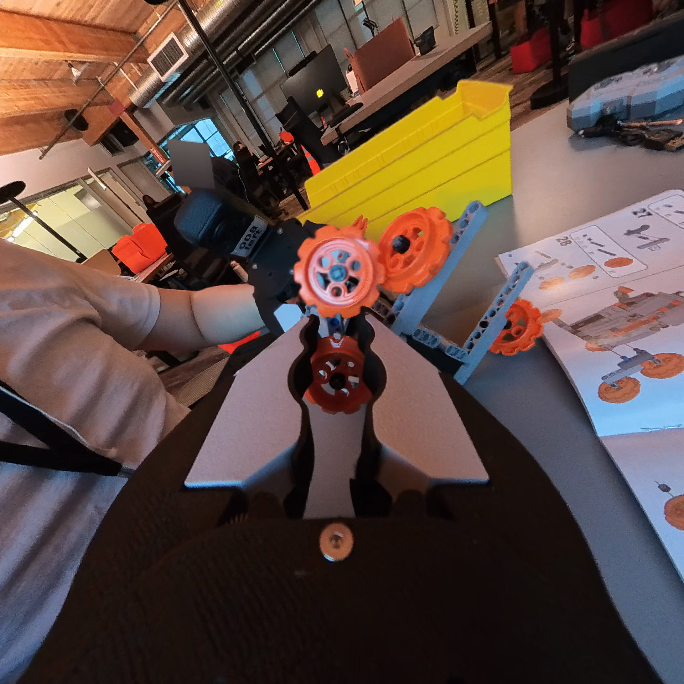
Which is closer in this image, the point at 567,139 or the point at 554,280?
the point at 554,280

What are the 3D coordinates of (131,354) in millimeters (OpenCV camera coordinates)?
(-265, 15, 361)

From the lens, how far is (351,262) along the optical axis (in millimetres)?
119

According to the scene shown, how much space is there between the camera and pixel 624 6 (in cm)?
220.6

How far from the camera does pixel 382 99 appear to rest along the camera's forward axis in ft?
4.042

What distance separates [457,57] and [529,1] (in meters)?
3.154

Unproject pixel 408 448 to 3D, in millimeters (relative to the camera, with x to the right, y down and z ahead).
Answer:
(16, 26, 71)

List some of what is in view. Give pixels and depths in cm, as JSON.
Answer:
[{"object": "grey model", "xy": [629, 103], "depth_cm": 29.4}, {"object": "yellow bin", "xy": [418, 166], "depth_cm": 31.3}, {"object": "open instruction booklet", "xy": [610, 333], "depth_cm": 16.1}, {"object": "grey table", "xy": [537, 159], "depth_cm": 36.1}]

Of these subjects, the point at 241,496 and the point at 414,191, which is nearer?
the point at 241,496

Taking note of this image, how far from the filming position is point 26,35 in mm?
3367

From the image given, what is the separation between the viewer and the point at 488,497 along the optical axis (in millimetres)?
60

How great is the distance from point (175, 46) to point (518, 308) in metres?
7.068

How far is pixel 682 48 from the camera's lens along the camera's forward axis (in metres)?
0.296

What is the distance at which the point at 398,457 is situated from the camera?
6.8 cm

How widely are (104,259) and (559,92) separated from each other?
390.6 cm

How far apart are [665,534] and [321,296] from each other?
0.528 feet

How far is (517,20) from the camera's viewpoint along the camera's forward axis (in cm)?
374.1

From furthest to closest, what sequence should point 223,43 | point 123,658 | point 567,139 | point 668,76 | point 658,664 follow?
point 223,43 > point 567,139 > point 668,76 > point 658,664 > point 123,658
